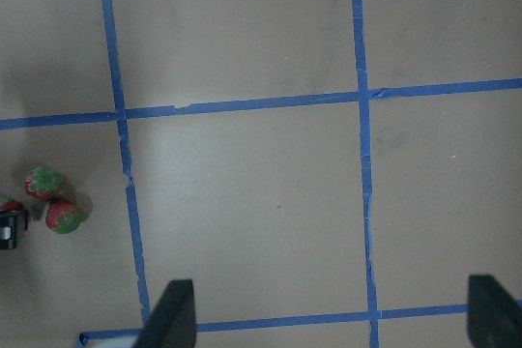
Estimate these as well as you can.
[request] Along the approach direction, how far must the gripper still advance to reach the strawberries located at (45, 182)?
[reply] 10.8 inches
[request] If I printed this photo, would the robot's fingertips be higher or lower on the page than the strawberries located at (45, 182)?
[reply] lower
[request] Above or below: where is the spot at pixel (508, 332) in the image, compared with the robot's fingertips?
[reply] below
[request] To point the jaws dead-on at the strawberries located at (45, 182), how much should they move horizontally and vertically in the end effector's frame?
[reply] left by 10.1 inches; down by 1.0 inches
